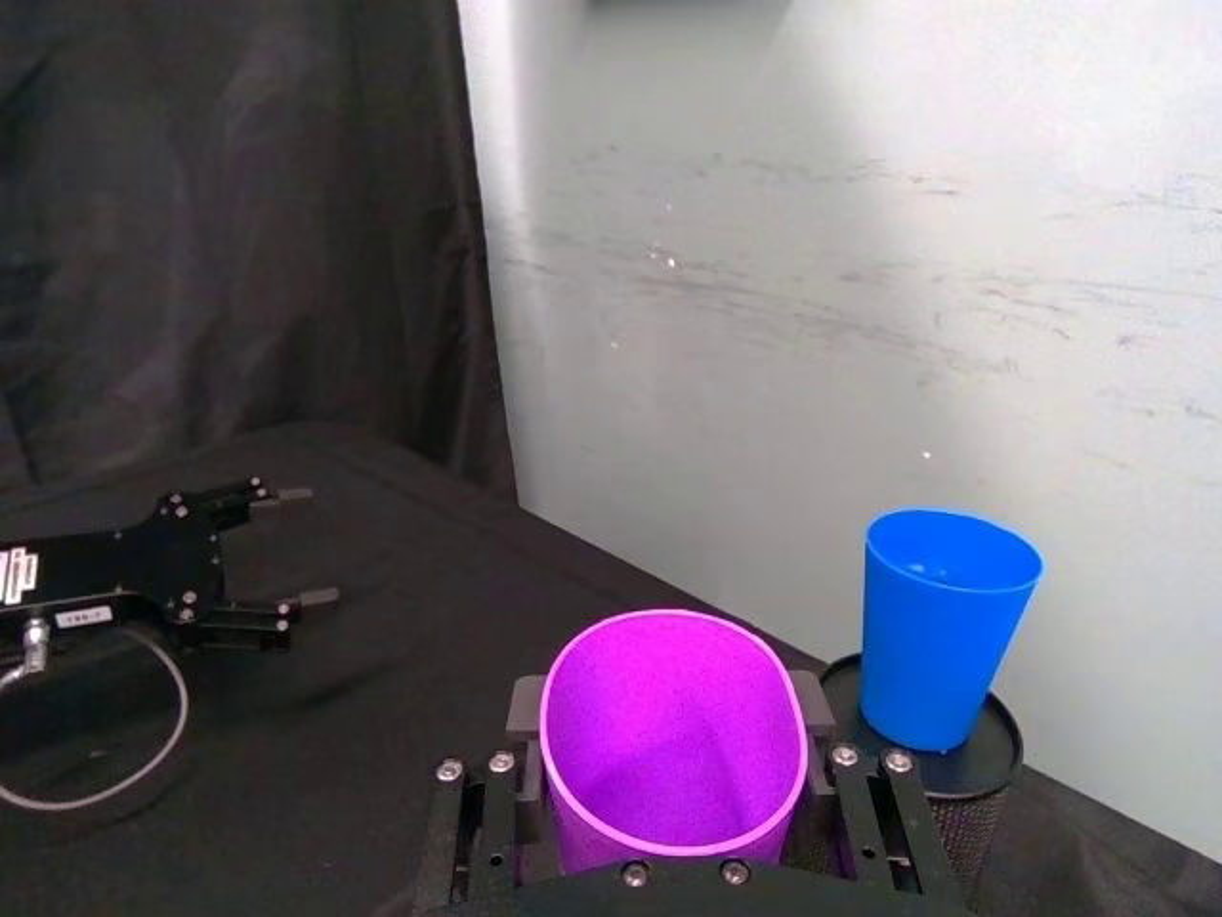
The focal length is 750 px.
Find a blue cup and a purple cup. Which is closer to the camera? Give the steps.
Blue cup: at (930, 621), depth ~ 26.9 cm
Purple cup: at (673, 730), depth ~ 16.9 cm
Depths: 16.9 < 26.9
Answer: purple cup
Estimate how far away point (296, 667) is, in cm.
48.1
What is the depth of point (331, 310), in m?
0.87
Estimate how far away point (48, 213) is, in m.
0.70
